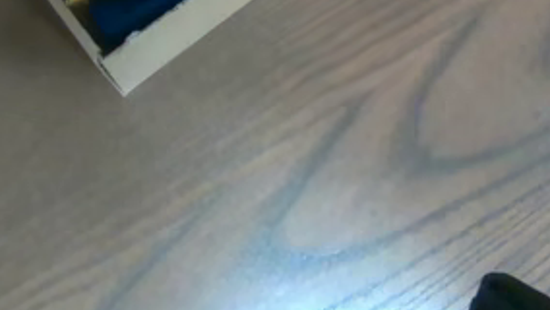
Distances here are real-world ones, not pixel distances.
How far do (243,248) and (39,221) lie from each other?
0.11 m

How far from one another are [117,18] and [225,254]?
0.14 metres

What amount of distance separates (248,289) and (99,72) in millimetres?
144

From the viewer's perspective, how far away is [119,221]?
34.1 cm

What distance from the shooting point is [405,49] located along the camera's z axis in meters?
0.37

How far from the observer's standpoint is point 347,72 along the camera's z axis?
361 millimetres

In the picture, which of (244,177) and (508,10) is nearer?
(244,177)

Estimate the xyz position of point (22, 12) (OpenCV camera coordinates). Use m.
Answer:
(-0.146, -0.082, 0.342)

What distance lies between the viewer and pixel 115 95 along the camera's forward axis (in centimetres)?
34.5

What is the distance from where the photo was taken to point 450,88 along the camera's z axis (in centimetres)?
36.7

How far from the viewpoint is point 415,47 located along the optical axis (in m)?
0.37

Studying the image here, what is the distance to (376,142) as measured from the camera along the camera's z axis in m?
0.36

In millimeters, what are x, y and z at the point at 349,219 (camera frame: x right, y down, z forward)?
(38, 34, 355)

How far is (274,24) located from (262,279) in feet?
0.46

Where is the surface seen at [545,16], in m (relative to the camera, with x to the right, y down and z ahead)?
(0.150, -0.079, 0.376)

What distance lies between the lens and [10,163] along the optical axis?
336 mm

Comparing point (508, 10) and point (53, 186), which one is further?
point (508, 10)

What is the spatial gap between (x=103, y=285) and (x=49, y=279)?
30mm

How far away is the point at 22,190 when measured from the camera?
0.34 metres

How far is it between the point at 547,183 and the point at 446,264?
7.1 centimetres
